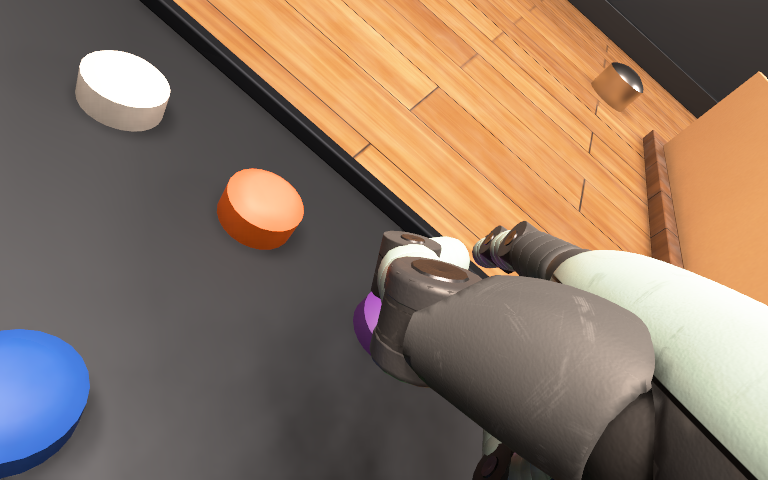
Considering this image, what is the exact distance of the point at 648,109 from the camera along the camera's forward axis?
121.1cm

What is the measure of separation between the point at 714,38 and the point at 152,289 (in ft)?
6.092

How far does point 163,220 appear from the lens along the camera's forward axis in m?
0.221

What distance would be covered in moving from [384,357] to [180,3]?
406mm

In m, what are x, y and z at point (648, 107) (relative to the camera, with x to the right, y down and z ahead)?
(0.670, -0.336, 1.227)

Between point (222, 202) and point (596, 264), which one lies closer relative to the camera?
point (596, 264)

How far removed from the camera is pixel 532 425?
73 mm

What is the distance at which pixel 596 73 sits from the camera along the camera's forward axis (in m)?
1.125

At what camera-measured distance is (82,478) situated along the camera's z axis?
15.1cm

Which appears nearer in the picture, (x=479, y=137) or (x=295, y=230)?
(x=295, y=230)

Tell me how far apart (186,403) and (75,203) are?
0.318ft

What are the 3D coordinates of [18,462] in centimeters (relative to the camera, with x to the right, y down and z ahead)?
(-10.2, 6.2, 13.5)

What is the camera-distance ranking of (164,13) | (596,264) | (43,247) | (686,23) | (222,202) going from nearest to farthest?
(596,264) < (43,247) < (222,202) < (164,13) < (686,23)

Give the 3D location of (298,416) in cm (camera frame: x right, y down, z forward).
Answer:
(-3.6, 7.3, 20.2)

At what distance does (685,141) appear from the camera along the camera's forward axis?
2.798 feet

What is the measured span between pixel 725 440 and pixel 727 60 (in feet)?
6.264

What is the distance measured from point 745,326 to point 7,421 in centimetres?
16.9

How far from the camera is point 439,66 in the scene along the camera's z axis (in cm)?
62.3

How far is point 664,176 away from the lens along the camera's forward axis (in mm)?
801

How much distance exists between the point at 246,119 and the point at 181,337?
15.0 centimetres

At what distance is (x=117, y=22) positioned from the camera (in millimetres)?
282

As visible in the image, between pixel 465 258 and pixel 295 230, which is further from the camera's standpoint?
pixel 295 230

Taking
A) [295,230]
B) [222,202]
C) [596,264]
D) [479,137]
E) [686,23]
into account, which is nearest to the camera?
[596,264]
